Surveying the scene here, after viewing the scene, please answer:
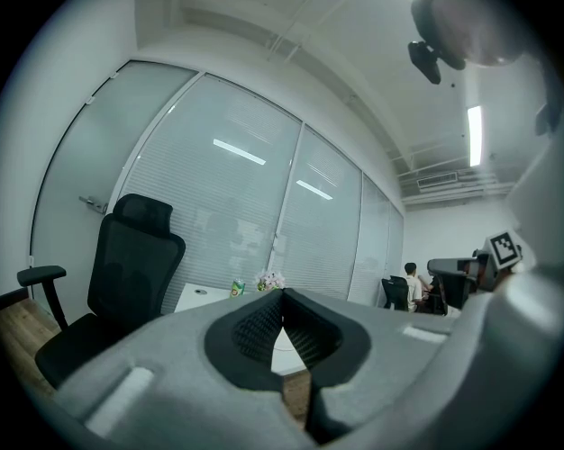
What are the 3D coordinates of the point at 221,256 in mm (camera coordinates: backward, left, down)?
(-816, 388, 204)

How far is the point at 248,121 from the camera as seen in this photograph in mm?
935

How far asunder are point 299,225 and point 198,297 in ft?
2.82

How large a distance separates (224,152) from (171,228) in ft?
1.99

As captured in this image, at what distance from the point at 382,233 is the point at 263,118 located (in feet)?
7.73

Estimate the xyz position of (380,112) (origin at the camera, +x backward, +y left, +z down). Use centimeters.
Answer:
(-153.6, -161.4, -187.7)

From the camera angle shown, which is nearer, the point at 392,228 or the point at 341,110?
the point at 341,110

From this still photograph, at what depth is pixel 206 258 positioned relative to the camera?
2.536 feet

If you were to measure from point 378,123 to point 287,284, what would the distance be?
10.443ft

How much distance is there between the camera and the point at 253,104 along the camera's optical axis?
0.96m

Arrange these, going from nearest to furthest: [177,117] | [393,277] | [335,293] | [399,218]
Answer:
1. [177,117]
2. [335,293]
3. [393,277]
4. [399,218]

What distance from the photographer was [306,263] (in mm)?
1136

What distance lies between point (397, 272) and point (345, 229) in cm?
245.4

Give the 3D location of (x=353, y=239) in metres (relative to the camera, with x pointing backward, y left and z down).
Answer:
(-1.503, -0.855, 0.179)

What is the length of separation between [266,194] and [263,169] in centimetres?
20.0

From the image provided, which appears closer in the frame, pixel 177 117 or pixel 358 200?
pixel 177 117

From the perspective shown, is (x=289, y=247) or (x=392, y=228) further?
(x=392, y=228)

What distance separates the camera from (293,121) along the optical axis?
3.816 feet

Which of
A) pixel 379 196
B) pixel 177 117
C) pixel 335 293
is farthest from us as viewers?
pixel 379 196

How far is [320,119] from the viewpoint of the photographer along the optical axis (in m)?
1.37

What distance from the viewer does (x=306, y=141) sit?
1.23 m

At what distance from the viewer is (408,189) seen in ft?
9.23

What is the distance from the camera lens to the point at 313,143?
127.6cm
